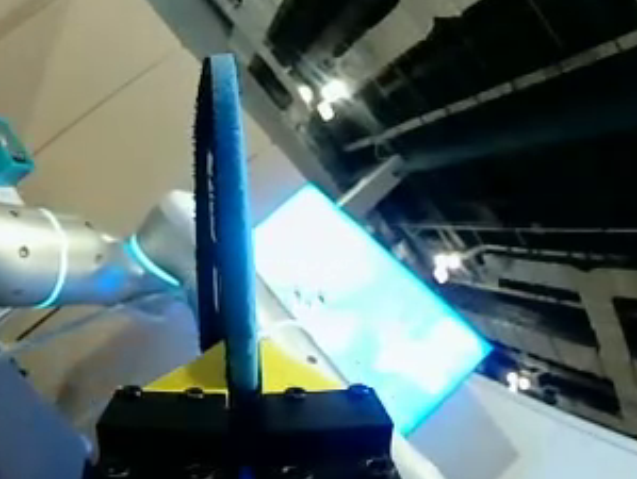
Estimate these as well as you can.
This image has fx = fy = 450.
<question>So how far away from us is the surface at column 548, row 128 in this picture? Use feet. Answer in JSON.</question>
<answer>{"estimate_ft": 15.4}</answer>
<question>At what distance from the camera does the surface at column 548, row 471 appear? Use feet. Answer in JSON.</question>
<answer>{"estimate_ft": 7.1}</answer>
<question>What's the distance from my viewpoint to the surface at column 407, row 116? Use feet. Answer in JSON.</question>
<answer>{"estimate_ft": 20.6}</answer>
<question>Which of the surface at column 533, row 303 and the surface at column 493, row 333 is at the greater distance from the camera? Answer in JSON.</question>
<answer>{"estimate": "surface at column 493, row 333"}</answer>
